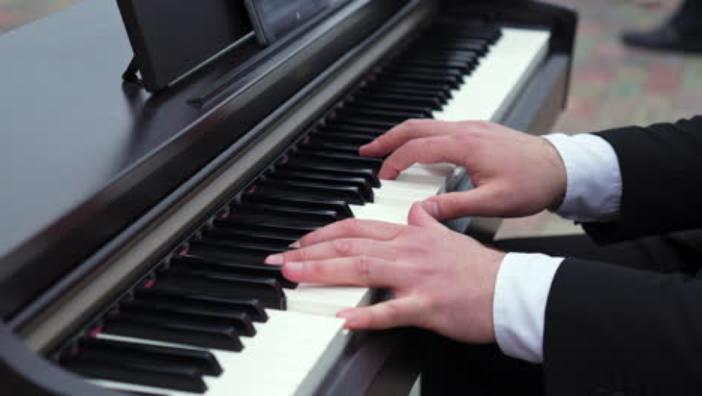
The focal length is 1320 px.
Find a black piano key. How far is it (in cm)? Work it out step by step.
Location: (150, 354)
Opposite edges: (80, 345), (221, 366)
Size in the image = √((221 − 80)² + (366 − 345)²) = 143 px
Actual size ≈ 9.1 cm
Depth = focal length × actual size / size in the image = 1320 × 9.1 / 143 = 84.0 cm
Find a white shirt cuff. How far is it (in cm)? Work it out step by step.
Location: (522, 303)
Opposite edges: (516, 357), (528, 254)
Size in the image = √((528 − 516)² + (357 − 254)²) = 104 px
Actual size ≈ 7.4 cm
Depth = focal length × actual size / size in the image = 1320 × 7.4 / 104 = 93.9 cm
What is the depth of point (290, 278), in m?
0.922
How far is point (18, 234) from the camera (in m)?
0.834
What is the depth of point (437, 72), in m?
1.332
